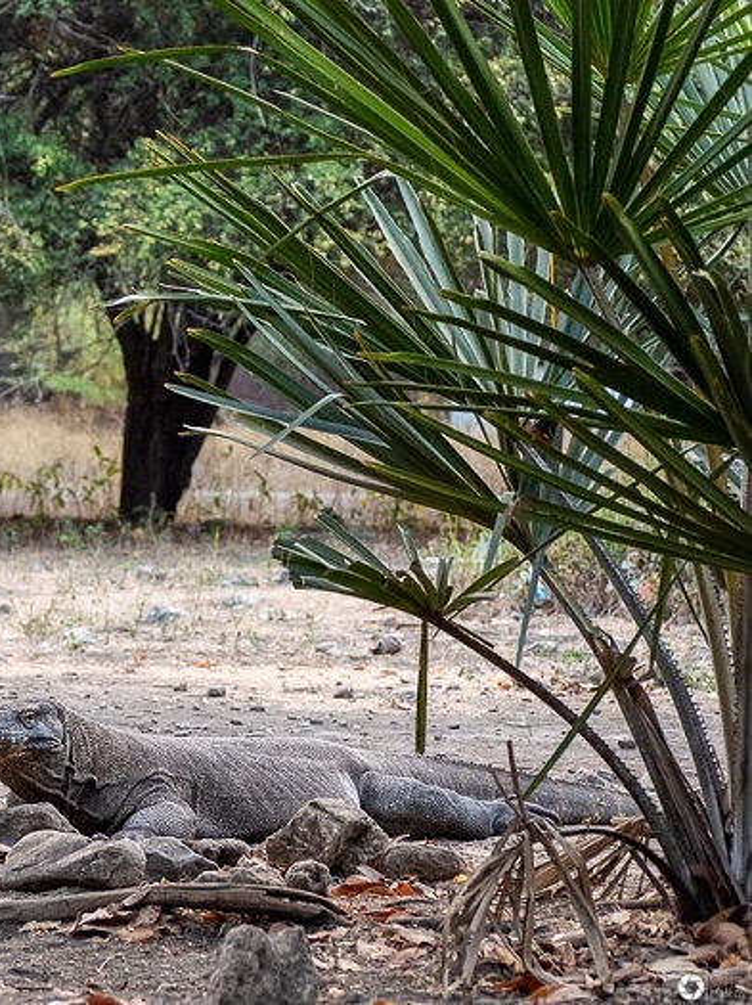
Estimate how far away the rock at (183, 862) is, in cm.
882.0
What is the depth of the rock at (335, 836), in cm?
952.3
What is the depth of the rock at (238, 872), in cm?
820.3
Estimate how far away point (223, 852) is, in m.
9.38
